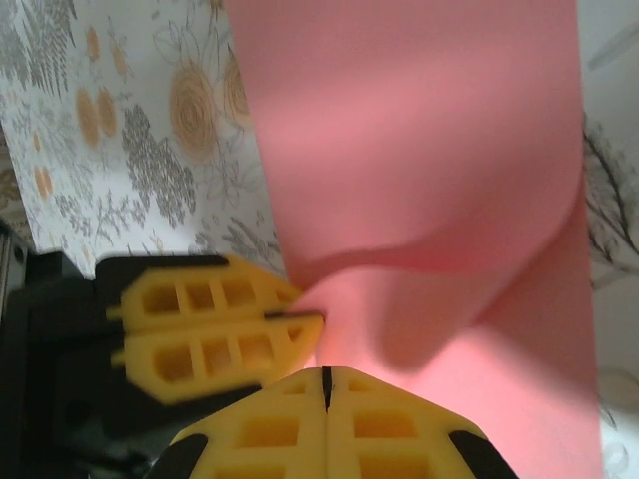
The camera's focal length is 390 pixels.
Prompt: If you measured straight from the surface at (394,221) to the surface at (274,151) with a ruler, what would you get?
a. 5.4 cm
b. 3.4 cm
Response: a

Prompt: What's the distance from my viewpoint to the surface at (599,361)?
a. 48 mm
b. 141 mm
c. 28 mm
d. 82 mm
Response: d

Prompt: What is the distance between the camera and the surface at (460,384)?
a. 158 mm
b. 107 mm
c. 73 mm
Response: b

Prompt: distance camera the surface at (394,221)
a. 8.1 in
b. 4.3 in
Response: b

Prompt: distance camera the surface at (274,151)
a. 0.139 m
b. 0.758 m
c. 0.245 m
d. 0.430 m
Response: a

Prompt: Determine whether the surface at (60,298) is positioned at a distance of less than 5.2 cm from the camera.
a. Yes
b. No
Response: b

